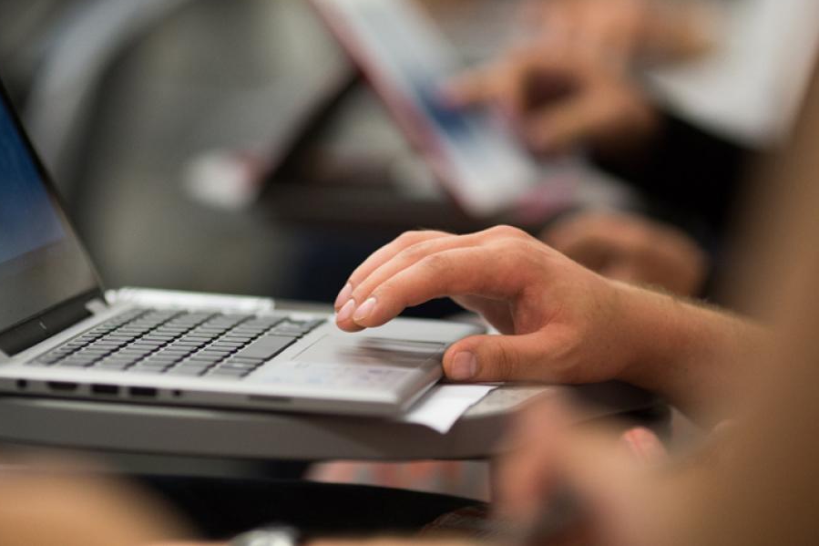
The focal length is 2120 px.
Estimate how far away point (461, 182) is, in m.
1.642
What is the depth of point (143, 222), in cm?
216.3
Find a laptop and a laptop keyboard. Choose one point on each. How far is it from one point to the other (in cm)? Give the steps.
Laptop: pixel (35, 246), depth ≈ 105.9 cm
Laptop keyboard: pixel (179, 343), depth ≈ 99.3 cm
Difference in the image plane ≈ 8.7 cm
Depth difference = 105.9 - 99.3 = 6.6 cm
Straight-line distance = √(difference in the image plane² + depth difference²) = √(8.7² + 6.6²) = 10.9 cm
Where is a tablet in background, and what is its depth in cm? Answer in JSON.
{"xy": [416, 84], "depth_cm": 172.1}
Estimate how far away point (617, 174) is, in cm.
182.6
